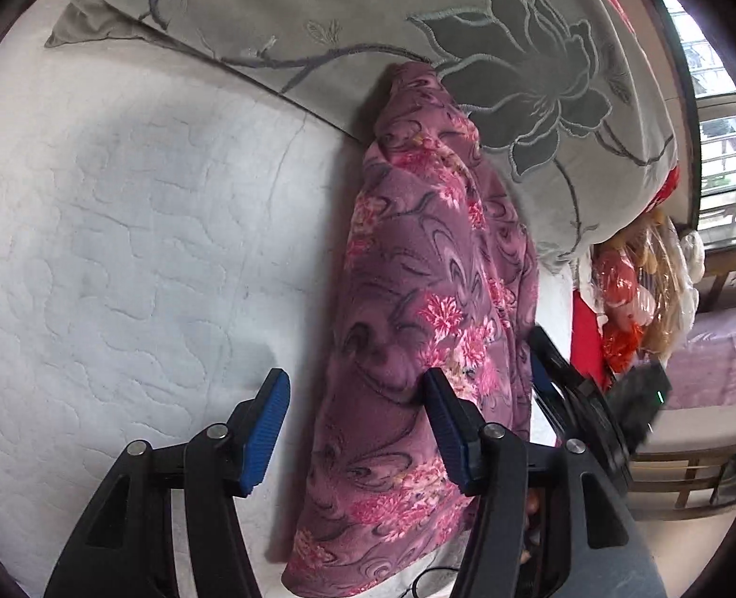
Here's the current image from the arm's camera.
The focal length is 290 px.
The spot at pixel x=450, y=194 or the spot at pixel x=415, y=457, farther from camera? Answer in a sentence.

Comparing how far the spot at pixel x=450, y=194 and the spot at pixel x=415, y=457 are from the camera, the farther is the spot at pixel x=450, y=194.

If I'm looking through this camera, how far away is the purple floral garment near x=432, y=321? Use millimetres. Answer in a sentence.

In camera coordinates, the purple floral garment near x=432, y=321 has a depth of 118 millimetres.

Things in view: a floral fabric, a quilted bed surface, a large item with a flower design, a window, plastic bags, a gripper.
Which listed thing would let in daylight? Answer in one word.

Window

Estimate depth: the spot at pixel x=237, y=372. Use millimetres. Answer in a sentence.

The estimated depth of the spot at pixel x=237, y=372 from the camera is 132 millimetres.

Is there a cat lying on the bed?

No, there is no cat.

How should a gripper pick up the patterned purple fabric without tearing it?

Pinch a fold of the fabric gently and lift it slowly.

